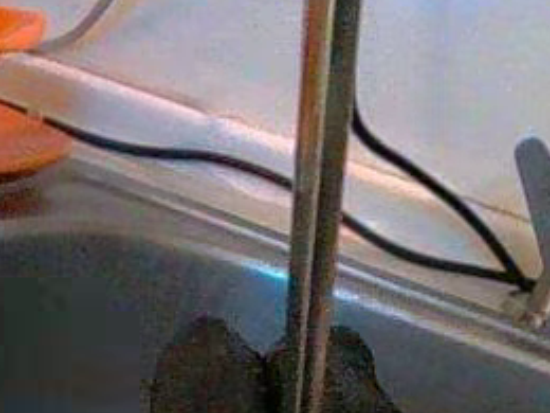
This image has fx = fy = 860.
(1) Give the 3D distance separating the spot at [176, 39] and the spot at [72, 162].
(A) 3.9in
(B) 2.7in
Solution: (A)
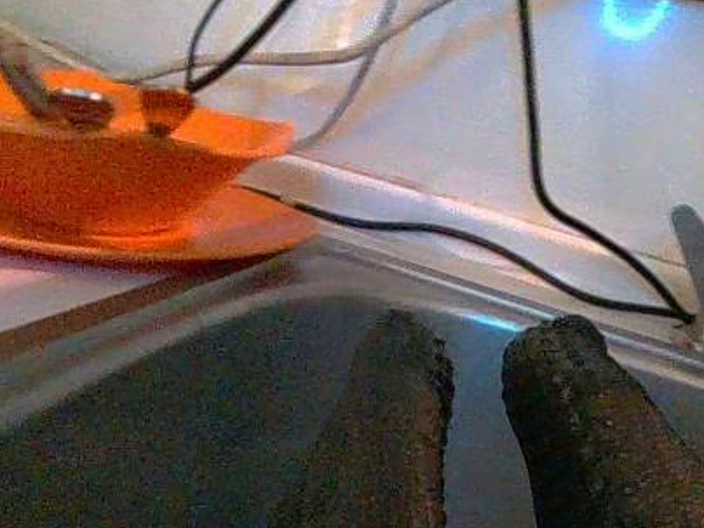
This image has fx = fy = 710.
(2) Give the 3D distance separating the spot at [516, 264] and the spot at [408, 32].
(A) 13.9in
(B) 6.6in
Solution: (B)
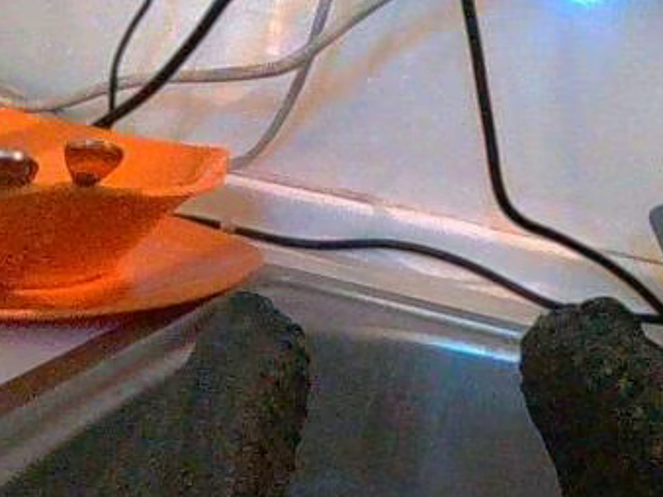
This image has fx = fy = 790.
(3) Give the 3D distance separating the spot at [288, 253] and the spot at [194, 372].
(A) 34.2in
(B) 73.6in
(C) 7.4in
(D) 15.9in
Solution: (D)
